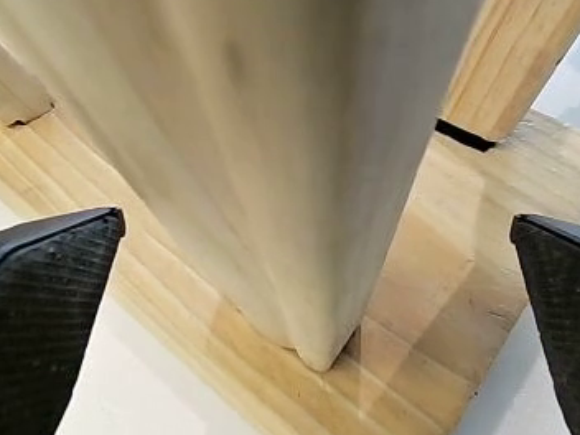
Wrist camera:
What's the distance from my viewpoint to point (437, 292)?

It's roughly 147 mm from the lens.

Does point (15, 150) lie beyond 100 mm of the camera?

Yes.

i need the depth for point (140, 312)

Looks like 159 mm.

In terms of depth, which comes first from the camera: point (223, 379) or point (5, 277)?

Closer: point (5, 277)

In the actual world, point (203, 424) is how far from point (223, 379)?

About 18 mm.

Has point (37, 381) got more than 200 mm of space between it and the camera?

No.

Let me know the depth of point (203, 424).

Approximately 151 mm.

